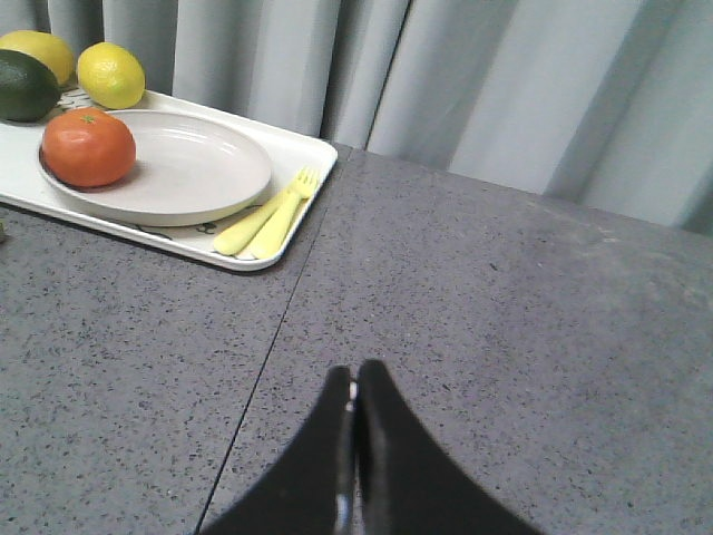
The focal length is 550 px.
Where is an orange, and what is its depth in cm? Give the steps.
Pixel: (87, 145)
Endpoints: (88, 107), (88, 186)
Apparent size = 186 - 107 = 79 px
Actual size ≈ 6.7 cm
Distance = focal length × actual size / apparent size = 550 × 6.7 / 79 = 46.6 cm
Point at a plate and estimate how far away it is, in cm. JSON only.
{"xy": [198, 172], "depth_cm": 53.6}
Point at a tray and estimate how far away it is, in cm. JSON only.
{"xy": [293, 151], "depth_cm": 61.8}
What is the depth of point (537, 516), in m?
0.31
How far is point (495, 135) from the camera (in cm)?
66.1
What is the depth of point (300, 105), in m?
0.65
